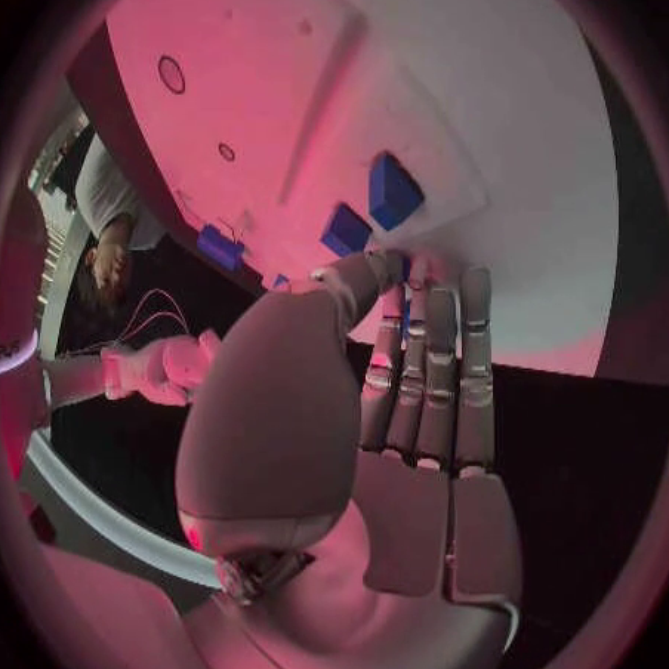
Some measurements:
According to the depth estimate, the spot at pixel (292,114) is 0.060 meters from the camera.
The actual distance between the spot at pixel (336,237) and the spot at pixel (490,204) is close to 0.069 meters.
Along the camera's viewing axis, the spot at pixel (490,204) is 0.058 meters out.
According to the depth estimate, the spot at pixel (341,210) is 0.090 meters from the camera.
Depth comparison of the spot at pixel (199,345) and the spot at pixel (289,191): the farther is the spot at pixel (199,345).
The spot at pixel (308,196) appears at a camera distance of 0.102 meters.
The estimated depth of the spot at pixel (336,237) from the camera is 0.090 meters.
